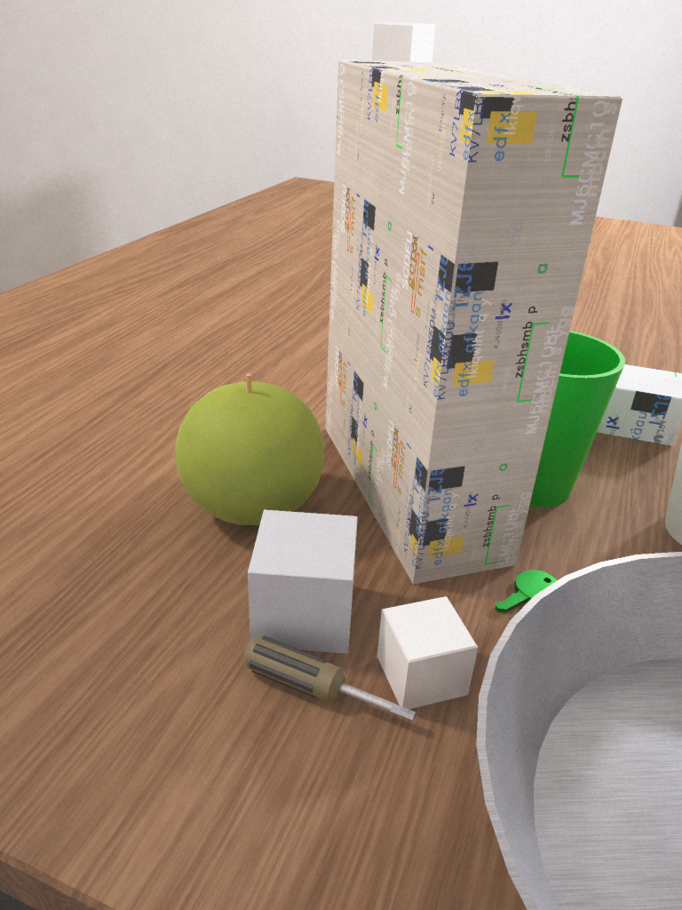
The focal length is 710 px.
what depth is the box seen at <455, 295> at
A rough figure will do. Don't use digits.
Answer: twenty-nine centimetres
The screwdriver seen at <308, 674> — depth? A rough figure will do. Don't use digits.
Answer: thirty centimetres
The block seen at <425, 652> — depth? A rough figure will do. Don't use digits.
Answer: twenty-nine centimetres
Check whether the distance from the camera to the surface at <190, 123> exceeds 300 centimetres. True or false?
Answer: false
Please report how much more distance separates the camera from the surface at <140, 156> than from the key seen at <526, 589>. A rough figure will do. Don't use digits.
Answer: two hundred eight centimetres
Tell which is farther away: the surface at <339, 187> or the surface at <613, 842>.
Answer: the surface at <339, 187>
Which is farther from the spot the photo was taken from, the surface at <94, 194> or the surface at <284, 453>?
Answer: the surface at <94, 194>
